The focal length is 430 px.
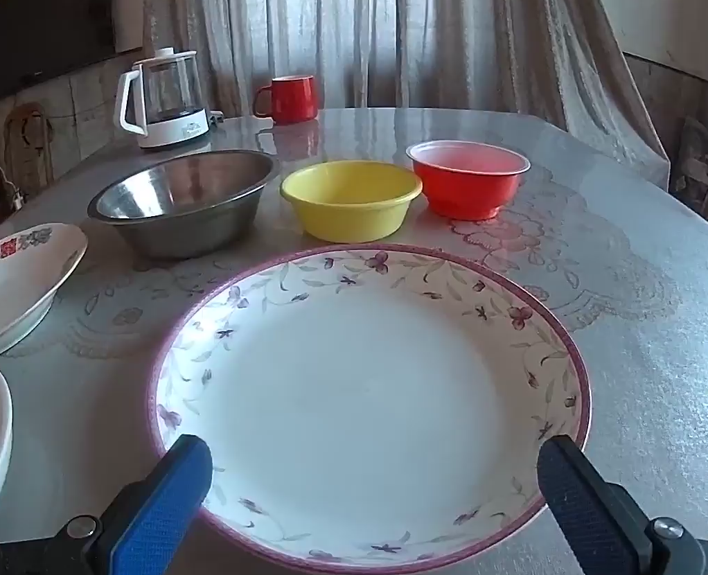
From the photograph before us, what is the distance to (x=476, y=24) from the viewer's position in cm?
144.1

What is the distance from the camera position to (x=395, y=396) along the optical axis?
19.8 cm

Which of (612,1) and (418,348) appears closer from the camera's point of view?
(418,348)

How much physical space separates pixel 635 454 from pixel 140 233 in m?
0.34

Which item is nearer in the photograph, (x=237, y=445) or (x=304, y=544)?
(x=304, y=544)

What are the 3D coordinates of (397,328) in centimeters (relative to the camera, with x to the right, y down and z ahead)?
(2.4, 2.3, 23.7)

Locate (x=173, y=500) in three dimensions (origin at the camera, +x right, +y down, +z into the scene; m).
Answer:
(-0.042, 0.048, 0.082)

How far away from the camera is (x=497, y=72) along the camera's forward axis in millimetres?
1539

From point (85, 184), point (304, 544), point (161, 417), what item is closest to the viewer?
point (304, 544)

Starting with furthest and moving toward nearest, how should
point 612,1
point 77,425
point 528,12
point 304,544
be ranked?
point 612,1 → point 528,12 → point 77,425 → point 304,544

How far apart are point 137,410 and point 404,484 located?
0.449 feet

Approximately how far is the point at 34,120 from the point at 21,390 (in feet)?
7.24

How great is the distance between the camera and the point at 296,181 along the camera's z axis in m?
0.34

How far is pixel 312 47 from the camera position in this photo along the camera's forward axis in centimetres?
158.9

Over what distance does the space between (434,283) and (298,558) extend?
7.05 inches

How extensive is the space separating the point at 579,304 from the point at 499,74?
1.62m

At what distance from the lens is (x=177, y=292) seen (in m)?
0.28

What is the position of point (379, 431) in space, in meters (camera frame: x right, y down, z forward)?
(0.011, 0.063, 0.180)

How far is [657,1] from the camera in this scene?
4.901 feet

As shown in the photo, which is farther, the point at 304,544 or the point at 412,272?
the point at 412,272

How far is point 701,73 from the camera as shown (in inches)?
65.39

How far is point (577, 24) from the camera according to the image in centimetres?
138.0

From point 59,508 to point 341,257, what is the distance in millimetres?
211
